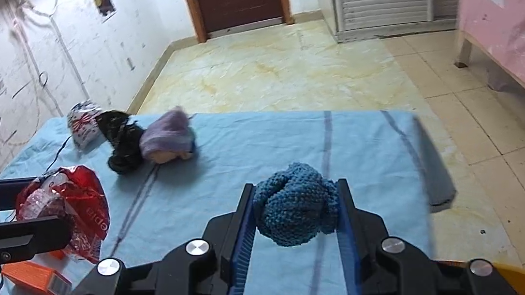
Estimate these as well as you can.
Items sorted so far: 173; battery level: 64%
**With the gripper opened to 6 centimetres, will the blue knitted ball at [296, 210] fit between the fingers?**
Yes

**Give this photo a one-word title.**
Gripper

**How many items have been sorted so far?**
So far, 173 items have been sorted.

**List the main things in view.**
Black gripper, knitted item, blue cloth, crumpled items, tiled floor, door

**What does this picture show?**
A gripper holds a blue knitted item above a table covered with a light blue cloth, with a few crumpled items around it in a tiled room.

